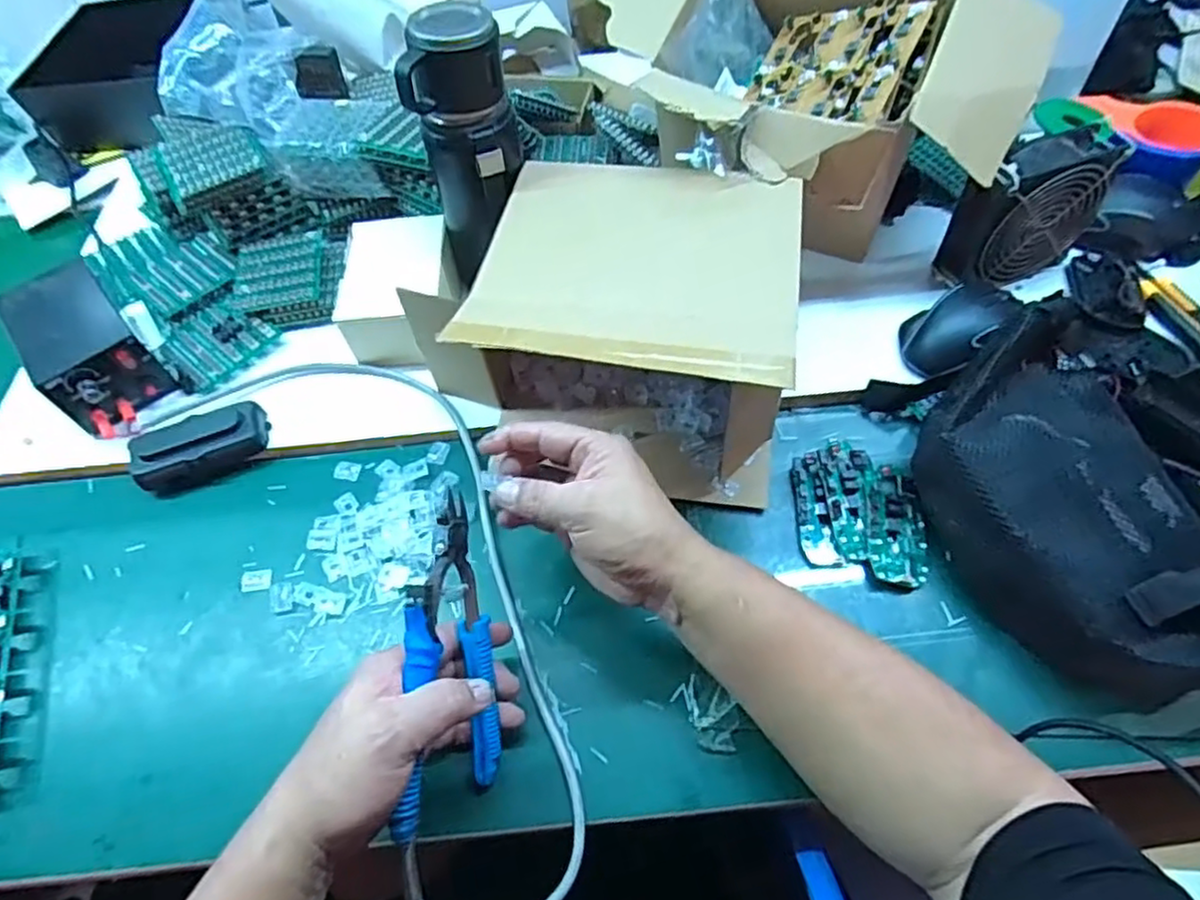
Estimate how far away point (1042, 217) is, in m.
0.564
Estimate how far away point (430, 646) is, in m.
0.405
